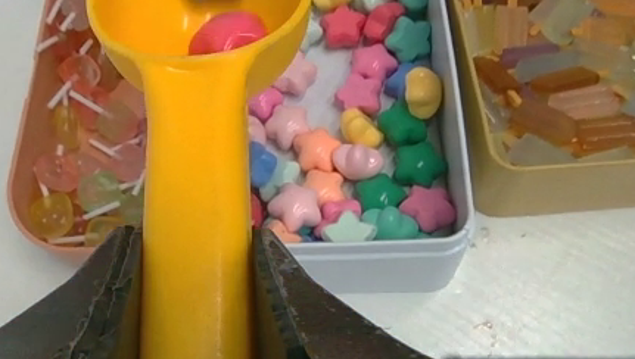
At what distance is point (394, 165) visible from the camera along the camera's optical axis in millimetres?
314

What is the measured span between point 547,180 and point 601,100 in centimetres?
6.2

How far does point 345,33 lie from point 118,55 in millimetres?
207

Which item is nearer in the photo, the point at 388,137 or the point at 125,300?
the point at 125,300

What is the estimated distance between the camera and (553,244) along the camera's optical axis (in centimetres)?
30.2

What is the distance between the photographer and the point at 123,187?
12.24 inches

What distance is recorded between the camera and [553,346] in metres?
0.28

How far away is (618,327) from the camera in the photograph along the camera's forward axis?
0.29 meters

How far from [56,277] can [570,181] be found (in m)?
0.24

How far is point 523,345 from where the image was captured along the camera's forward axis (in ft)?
0.94

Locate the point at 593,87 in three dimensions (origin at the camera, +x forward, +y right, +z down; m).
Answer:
(0.313, 0.122, -0.042)

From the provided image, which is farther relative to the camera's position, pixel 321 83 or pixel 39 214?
pixel 321 83

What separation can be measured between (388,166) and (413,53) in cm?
6.2

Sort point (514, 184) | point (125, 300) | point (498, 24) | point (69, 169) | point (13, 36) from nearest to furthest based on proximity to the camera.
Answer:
point (125, 300)
point (514, 184)
point (69, 169)
point (498, 24)
point (13, 36)

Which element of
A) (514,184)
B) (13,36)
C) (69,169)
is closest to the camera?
(514,184)

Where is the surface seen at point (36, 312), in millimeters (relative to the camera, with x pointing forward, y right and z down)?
(89, -41, 20)

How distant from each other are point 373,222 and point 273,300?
189mm

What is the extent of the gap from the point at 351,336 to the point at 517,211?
23.0cm

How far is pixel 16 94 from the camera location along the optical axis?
0.36 meters

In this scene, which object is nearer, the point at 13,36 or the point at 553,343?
the point at 553,343

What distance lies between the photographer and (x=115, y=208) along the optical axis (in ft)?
0.99

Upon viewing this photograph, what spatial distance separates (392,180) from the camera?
0.999 ft

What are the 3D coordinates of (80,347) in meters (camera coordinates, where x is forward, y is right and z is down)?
(0.076, -0.030, 0.021)
